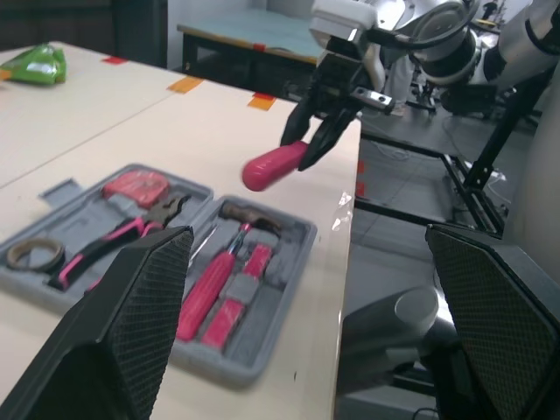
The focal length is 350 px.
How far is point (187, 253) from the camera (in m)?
0.10
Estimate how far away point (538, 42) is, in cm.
33.2
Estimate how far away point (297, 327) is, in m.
0.28
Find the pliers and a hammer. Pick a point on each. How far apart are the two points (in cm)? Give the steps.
Pliers: pixel (135, 227), depth ≈ 32.8 cm
Hammer: pixel (197, 305), depth ≈ 26.4 cm
Offset across the image ≈ 9.4 cm
Depth offset = 32.8 - 26.4 = 6.4 cm
Distance = √(offset across the image² + depth offset²) = √(9.4² + 6.4²) = 11.4 cm
